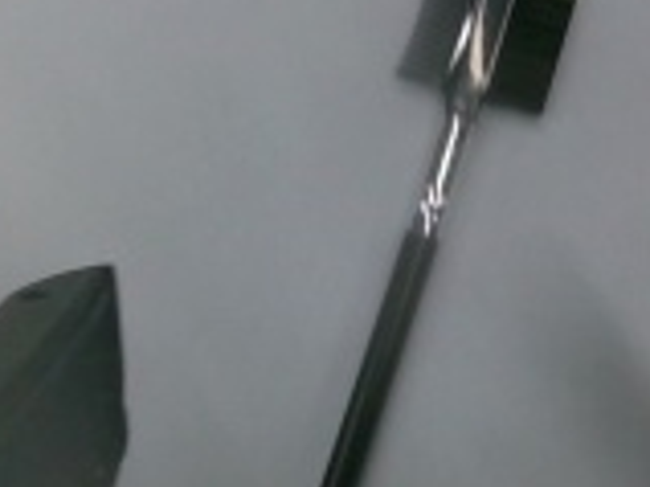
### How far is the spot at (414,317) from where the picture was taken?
Maybe 14.8 cm.

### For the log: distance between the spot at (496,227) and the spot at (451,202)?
Close to 0.9 cm.

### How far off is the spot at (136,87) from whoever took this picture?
The spot at (136,87) sits about 15.9 cm away.

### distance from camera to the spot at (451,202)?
Its depth is about 14.9 cm.

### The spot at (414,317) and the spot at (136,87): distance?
They're about 6.4 cm apart.

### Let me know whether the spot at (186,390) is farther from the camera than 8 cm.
yes

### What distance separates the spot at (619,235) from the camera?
Estimated at 14.4 cm.

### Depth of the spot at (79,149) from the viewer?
It's 16.0 cm away.

